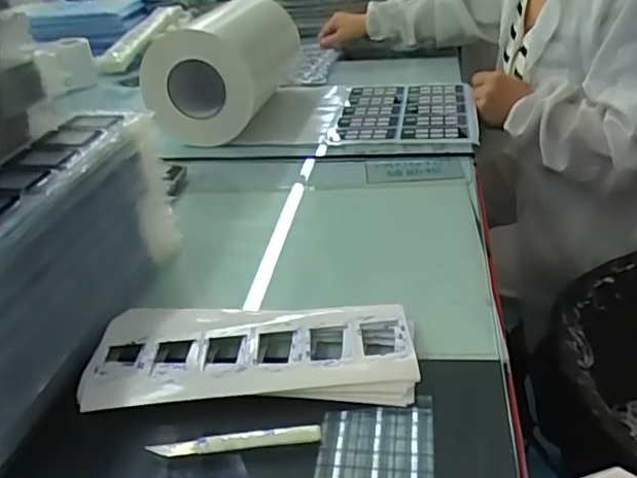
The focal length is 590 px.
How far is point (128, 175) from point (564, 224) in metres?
0.668

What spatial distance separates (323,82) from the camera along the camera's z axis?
3.487ft

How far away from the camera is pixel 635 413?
951 mm

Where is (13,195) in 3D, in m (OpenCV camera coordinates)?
(-0.209, -0.030, 0.407)

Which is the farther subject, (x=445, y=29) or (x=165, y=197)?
(x=445, y=29)

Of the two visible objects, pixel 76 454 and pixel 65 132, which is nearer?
pixel 76 454

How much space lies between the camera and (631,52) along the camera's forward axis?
0.751 m

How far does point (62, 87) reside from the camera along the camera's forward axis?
3.896 feet

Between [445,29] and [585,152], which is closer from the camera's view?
[585,152]

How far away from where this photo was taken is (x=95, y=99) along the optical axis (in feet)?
4.092

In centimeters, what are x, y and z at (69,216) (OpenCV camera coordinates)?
(-18.6, -1.7, 44.2)

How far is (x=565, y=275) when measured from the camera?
3.206 feet

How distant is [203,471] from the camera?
0.365m

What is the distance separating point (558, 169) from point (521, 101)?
12.0cm

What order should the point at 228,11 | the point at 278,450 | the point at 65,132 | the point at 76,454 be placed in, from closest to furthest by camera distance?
the point at 278,450 → the point at 76,454 → the point at 65,132 → the point at 228,11

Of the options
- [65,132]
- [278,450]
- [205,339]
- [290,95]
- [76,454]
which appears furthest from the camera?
[290,95]

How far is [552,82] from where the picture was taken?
871 mm

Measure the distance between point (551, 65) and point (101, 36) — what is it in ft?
3.454

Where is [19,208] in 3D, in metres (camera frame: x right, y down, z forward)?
(-0.198, -0.020, 0.392)

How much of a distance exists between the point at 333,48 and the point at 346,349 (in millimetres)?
1018

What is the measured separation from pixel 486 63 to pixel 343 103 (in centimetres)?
54.1

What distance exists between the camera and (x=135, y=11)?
5.440ft

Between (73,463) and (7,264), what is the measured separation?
0.471ft
